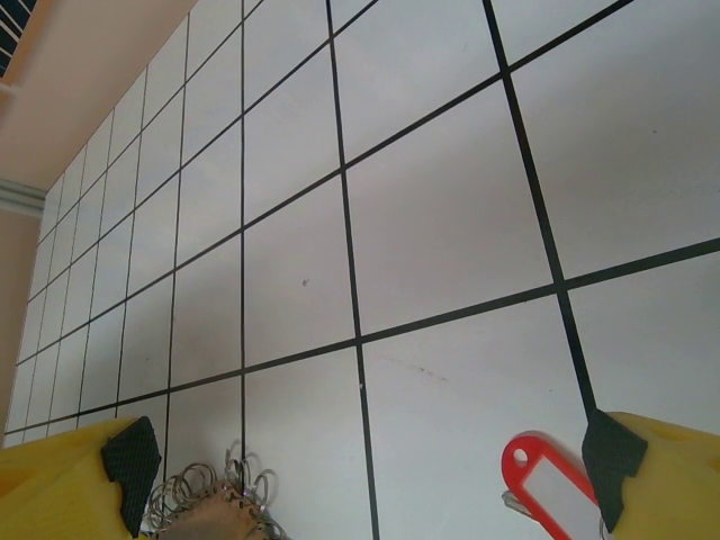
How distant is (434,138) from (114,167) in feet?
1.581

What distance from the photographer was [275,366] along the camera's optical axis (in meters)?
0.263

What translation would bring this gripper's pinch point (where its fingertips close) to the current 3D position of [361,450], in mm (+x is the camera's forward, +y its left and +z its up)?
(115, 1, -48)

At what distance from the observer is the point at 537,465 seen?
154 mm

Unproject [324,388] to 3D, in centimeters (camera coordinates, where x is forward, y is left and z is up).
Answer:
(23.2, 1.8, -6.0)

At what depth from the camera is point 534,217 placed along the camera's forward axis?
0.174 m

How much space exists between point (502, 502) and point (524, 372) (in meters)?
0.048

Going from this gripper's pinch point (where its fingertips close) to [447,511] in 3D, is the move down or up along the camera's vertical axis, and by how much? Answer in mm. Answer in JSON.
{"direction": "down", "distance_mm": 59}

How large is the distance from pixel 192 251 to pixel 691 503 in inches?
13.91

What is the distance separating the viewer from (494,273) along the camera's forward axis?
181mm

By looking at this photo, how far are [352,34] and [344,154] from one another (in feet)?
0.270

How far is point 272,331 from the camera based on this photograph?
0.270 metres

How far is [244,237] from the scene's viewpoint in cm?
31.3

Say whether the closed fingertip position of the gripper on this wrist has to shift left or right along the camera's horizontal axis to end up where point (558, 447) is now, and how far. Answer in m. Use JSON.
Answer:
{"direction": "right", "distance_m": 0.066}

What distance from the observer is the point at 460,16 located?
0.720 ft

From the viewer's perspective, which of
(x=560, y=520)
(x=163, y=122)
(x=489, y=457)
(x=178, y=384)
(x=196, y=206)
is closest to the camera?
(x=560, y=520)

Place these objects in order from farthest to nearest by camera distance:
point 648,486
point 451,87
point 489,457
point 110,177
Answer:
point 110,177
point 451,87
point 489,457
point 648,486

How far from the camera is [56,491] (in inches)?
2.56

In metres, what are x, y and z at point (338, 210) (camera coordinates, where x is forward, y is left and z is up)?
(0.252, 0.012, 0.036)

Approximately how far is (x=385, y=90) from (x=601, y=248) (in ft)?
0.484

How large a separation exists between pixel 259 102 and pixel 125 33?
31.2cm

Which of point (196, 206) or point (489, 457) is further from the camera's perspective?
point (196, 206)

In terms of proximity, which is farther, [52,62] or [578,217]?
[52,62]

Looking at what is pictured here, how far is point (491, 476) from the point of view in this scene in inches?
6.51

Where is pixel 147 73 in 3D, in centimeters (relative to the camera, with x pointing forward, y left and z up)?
(53.1, 25.5, 24.2)

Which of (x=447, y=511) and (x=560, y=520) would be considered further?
(x=447, y=511)

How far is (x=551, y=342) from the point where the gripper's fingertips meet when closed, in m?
0.096
